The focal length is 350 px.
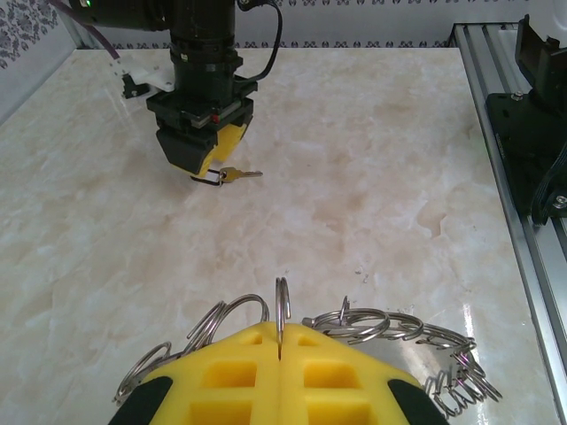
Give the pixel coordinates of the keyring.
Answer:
[372,323]

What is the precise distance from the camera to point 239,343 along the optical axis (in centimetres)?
7.9

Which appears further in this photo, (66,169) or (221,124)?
(66,169)

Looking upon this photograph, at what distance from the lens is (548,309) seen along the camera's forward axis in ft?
0.964

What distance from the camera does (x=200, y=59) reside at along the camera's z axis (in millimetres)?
292

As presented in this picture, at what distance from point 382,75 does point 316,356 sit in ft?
1.755

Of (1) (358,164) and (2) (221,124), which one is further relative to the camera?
(1) (358,164)

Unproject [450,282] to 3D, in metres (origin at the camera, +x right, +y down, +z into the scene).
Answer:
(0.158, 0.062, 0.316)

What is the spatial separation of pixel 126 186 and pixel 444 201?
14.70 inches

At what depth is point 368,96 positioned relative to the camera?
49.6cm

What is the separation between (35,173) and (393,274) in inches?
18.54

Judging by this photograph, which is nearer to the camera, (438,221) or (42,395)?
(42,395)

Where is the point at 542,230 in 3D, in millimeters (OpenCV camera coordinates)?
(262, 15, 340)

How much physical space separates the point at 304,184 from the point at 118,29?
57.5 cm

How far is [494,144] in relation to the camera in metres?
0.416

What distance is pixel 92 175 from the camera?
1.484ft

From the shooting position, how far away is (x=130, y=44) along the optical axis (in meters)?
0.719

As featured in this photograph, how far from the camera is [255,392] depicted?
0.198 feet
